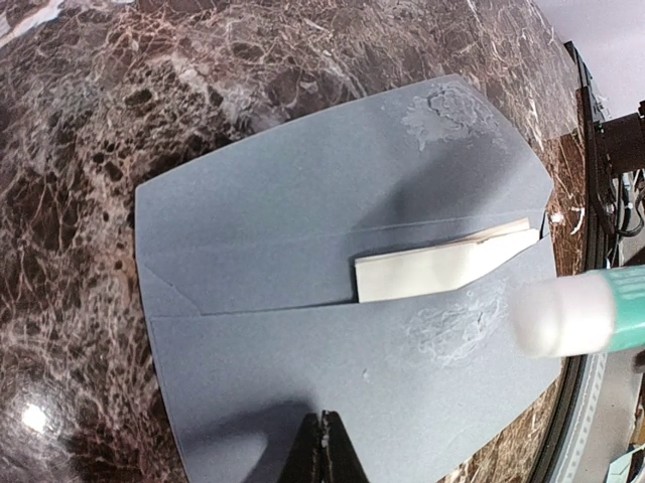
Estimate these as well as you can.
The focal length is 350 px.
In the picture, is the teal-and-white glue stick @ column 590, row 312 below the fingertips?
No

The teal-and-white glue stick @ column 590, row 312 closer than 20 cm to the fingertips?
Yes

